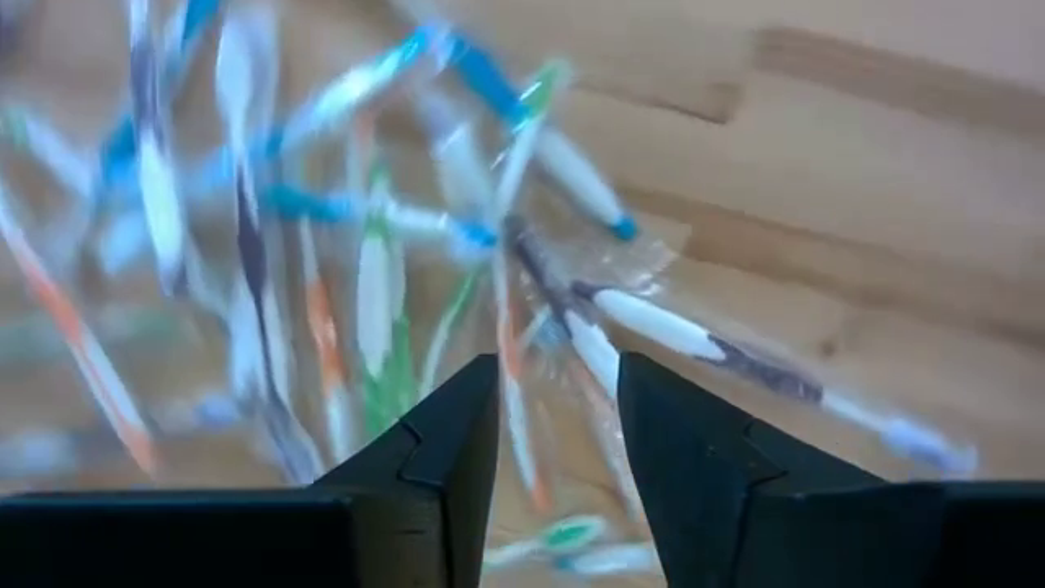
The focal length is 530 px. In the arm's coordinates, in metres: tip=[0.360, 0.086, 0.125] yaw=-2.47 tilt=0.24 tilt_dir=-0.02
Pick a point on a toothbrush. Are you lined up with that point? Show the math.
Toothbrush: pixel (115, 399)
Where the gripper would land: (599, 269)
Gap right in the picture: about -0.250 m
Gap up in the picture: about -0.075 m
Picture right, in the arm's axes = (cos(yaw), sin(yaw)) = (cos(-2.47), sin(-2.47)) = (-0.783, -0.622)
Picture up, in the arm's axes = (-sin(yaw), cos(yaw)) = (0.622, -0.783)
Move = gap right * picture right + gap up * picture up = -0.250 * (-0.783, -0.622) + (-0.075) * (0.622, -0.783) = (0.149, 0.214) m
Target = tip + move = (0.360, 0.086) + (0.149, 0.214) = (0.509, 0.300) m
Length of the move = sqrt(0.149^2 + 0.214^2) = 0.261 m
Lined up (within 0.02 m)? 0.261 >= 0.02, so no
